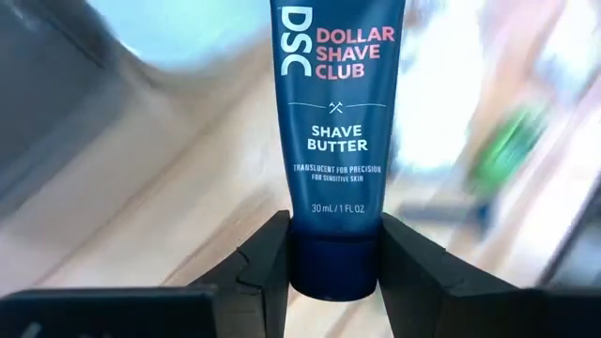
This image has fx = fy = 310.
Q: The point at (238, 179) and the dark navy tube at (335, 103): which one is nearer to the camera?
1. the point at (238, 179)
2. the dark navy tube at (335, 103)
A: 2
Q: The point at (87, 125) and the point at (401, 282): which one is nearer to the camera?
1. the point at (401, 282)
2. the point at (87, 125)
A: 1
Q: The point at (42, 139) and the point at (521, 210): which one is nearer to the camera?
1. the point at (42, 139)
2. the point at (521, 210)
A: 1
